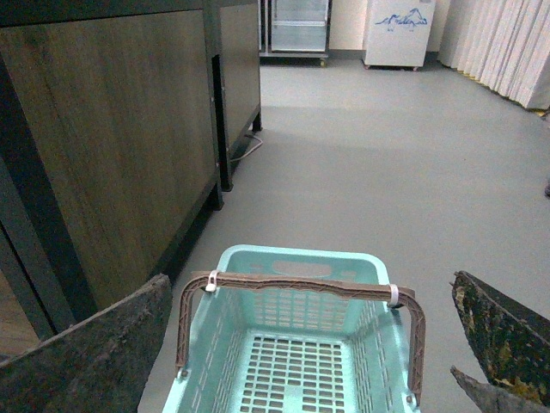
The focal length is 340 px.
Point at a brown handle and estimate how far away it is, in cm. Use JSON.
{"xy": [247, 283], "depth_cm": 39.7}
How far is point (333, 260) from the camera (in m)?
0.592
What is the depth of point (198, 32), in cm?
82.5
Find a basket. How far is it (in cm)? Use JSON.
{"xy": [289, 337], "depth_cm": 66.5}
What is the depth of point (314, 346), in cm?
65.1
